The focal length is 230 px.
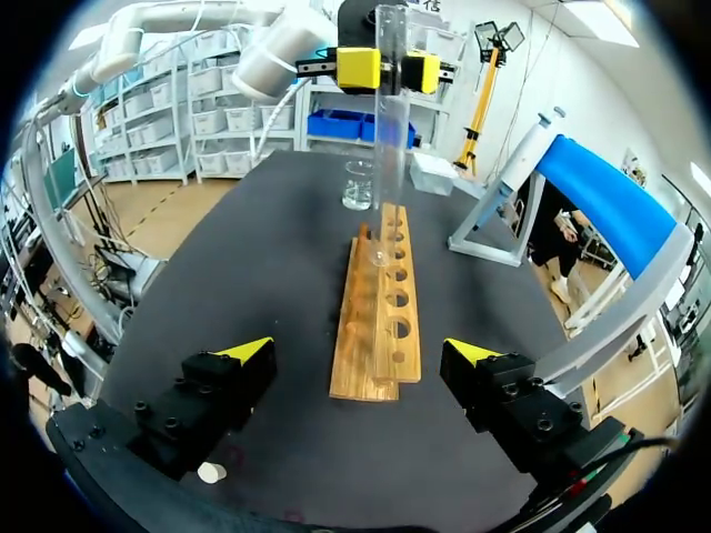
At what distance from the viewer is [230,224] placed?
383mm

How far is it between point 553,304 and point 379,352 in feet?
6.677

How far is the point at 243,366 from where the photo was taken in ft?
0.242

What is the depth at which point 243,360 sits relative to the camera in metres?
0.077

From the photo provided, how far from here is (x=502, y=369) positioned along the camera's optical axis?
6.4 centimetres

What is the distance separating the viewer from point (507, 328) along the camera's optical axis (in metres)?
0.289

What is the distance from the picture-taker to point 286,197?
47.3 centimetres

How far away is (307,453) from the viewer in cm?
15.7

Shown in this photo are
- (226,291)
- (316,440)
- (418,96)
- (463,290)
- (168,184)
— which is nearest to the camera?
(316,440)

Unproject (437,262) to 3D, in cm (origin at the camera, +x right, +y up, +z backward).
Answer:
(12.8, -0.5, -37.7)

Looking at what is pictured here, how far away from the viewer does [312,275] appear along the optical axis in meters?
0.323

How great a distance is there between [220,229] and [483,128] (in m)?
2.484

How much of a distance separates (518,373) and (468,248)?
0.374 meters

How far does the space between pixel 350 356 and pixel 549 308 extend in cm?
37.7

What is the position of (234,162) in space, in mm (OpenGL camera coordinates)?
(-1167, 904, -1835)

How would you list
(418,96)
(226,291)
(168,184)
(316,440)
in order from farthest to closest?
(168,184) → (418,96) → (226,291) → (316,440)

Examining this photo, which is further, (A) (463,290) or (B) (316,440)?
(A) (463,290)

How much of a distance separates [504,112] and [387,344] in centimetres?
263.5

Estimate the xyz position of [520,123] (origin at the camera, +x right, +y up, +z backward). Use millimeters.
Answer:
(1702, 1440, -1741)

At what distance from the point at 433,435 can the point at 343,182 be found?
1.756 feet

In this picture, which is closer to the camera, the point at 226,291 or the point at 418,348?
the point at 418,348

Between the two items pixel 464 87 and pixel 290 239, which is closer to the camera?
pixel 290 239

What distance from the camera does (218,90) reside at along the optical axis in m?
1.375
